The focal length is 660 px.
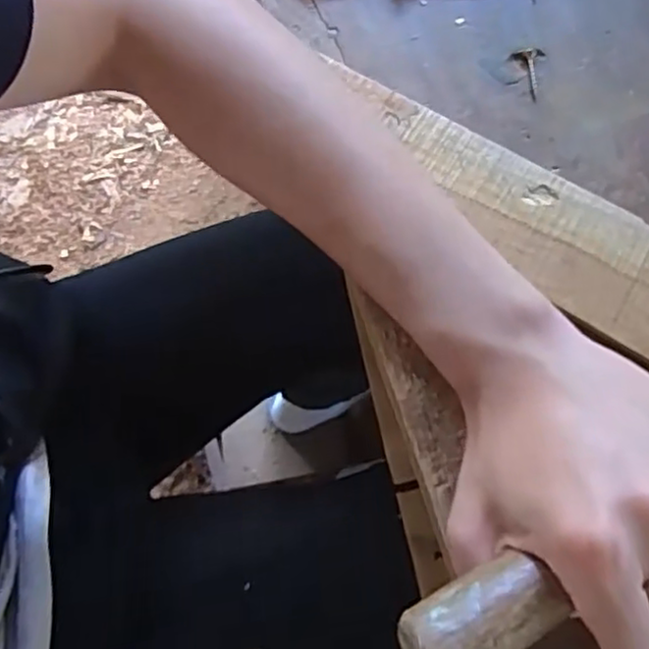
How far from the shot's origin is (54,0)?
27.7cm

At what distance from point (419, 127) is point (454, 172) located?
0.032 meters

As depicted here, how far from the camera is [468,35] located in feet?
1.154

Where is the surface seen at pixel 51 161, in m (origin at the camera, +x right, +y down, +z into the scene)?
(-0.515, -0.322, 1.246)

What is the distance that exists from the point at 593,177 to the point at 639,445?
154 millimetres

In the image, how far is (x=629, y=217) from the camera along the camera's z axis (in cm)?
31.6

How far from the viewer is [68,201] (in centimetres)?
120.6

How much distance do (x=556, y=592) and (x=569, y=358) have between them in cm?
8.2

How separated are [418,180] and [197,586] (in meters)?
0.362

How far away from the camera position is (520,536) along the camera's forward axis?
25.8cm

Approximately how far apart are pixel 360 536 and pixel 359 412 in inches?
18.54

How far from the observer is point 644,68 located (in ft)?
1.118

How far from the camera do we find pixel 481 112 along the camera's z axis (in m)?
0.346

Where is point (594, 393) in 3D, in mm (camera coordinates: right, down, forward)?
(105, 23, 259)

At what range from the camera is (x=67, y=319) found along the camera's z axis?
0.536 m

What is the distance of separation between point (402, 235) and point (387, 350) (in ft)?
0.224

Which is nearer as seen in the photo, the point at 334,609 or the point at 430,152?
the point at 430,152

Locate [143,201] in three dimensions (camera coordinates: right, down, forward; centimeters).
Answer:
(-32.6, -23.7, 120.2)

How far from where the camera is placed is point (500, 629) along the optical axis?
0.809 ft
